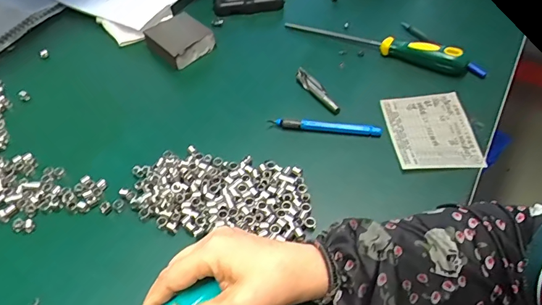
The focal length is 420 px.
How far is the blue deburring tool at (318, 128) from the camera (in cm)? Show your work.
Edge pixels: (269, 122), (382, 131)
Real size parallel to the image plane ≈ 12.7 cm
Size in the image = √((382 − 269)² + (131 − 122)²) = 113 px
Depth = focal length × real size ÷ size in the image = 420 × 12.7 ÷ 113 = 47.2 cm
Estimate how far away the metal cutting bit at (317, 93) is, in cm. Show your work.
Edge pixels: (296, 72), (340, 110)
Real size parallel to the image plane ≈ 7.0 cm
Size in the image = √((340 − 296)² + (110 − 72)²) = 58 px
Depth = focal length × real size ÷ size in the image = 420 × 7.0 ÷ 58 = 50.7 cm
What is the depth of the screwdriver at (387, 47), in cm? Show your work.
Edge pixels: (284, 26), (462, 55)
Real size parallel to the image plane ≈ 23.2 cm
Size in the image = √((462 − 284)² + (55 − 26)²) = 180 px
Depth = focal length × real size ÷ size in the image = 420 × 23.2 ÷ 180 = 54.1 cm
